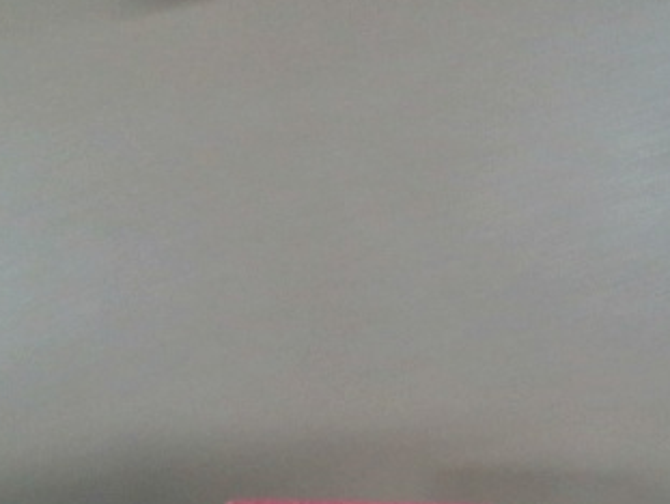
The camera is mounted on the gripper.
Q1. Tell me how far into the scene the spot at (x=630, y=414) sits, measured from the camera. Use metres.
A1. 0.244

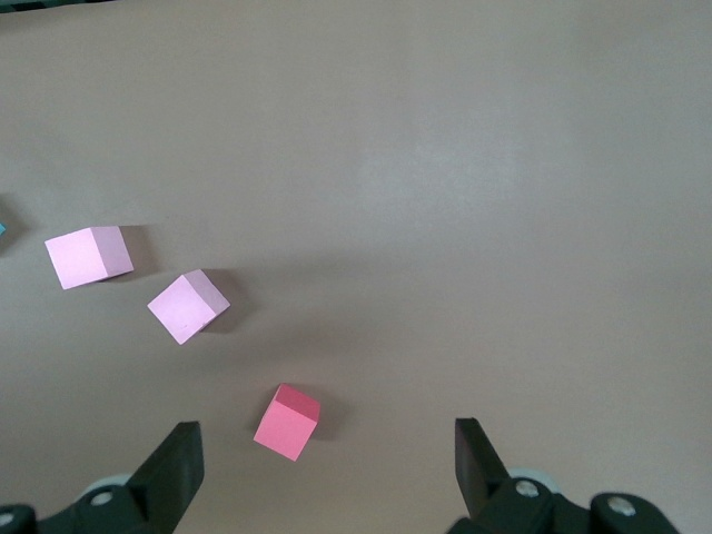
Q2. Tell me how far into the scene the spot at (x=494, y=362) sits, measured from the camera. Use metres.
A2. 0.576

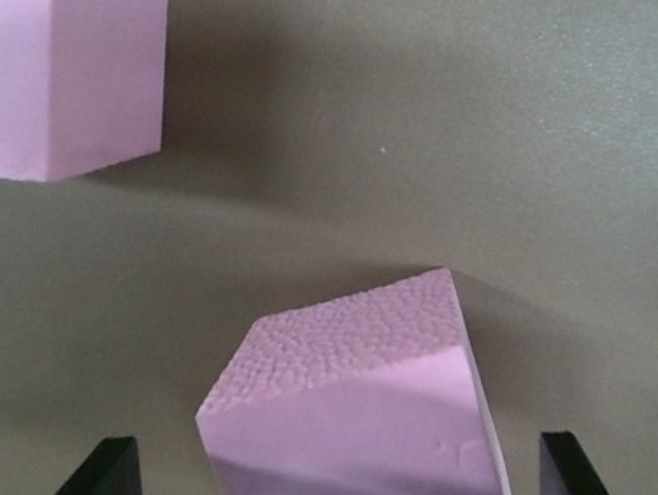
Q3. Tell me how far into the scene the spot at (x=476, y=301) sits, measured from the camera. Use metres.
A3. 0.196

